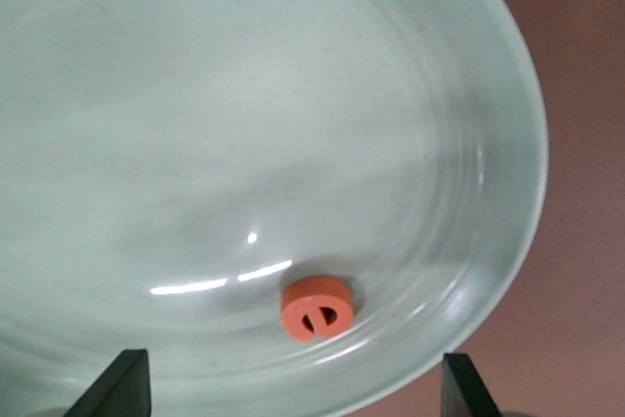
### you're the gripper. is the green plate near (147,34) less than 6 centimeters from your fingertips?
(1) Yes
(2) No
(2)

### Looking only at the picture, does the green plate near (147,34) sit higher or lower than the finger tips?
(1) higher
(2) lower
(1)

